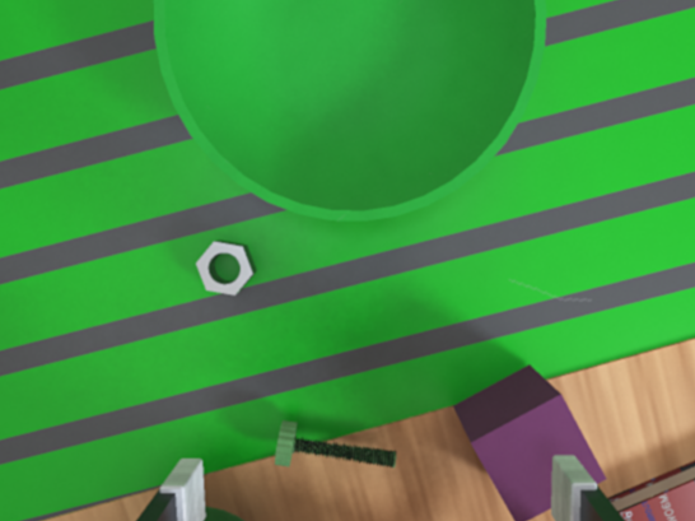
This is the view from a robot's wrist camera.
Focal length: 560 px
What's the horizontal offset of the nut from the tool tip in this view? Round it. 0.05 m to the left
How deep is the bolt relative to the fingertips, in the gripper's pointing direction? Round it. About 0.04 m
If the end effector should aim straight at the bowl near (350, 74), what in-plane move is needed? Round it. 0.01 m to the left / 0.12 m up
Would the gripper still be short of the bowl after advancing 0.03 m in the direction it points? Yes
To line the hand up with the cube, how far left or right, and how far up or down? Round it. 0.04 m to the right / 0.01 m up
